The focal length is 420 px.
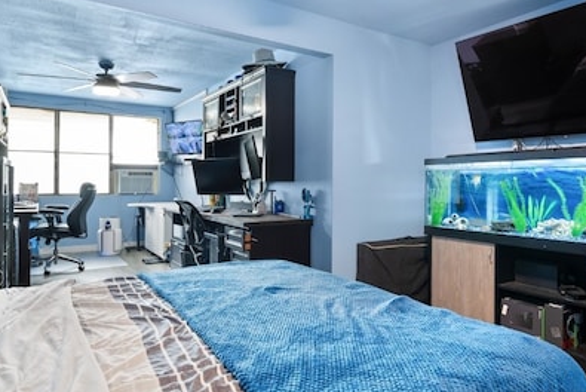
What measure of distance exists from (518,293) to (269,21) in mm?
2725

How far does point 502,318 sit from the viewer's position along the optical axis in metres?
2.93

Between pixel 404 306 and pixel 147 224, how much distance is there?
6.10m

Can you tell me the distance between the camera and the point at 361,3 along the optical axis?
3218mm

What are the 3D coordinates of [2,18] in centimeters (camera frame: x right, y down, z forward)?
(-243, -149, 378)

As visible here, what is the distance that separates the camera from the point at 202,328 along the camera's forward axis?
137 cm

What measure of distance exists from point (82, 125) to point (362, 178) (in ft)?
18.2

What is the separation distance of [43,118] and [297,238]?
5.44 m

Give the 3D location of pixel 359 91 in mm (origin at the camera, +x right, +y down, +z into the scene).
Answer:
(599, -918, 3705)

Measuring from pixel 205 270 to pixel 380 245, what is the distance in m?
1.84

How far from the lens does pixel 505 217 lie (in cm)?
301

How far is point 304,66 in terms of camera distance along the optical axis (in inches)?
158

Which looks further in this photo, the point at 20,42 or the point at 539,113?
the point at 20,42

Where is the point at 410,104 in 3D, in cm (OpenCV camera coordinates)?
(113, -87, 398)

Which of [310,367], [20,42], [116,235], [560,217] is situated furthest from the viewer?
[116,235]

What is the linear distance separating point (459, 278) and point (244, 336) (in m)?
2.45

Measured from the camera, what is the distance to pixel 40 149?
707 centimetres

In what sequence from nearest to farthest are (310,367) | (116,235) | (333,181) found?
1. (310,367)
2. (333,181)
3. (116,235)

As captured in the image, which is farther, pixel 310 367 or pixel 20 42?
pixel 20 42

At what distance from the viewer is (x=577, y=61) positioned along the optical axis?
269 centimetres

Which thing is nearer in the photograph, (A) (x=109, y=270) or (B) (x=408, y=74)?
(B) (x=408, y=74)

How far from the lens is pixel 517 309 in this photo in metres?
2.84

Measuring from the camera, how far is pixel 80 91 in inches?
260
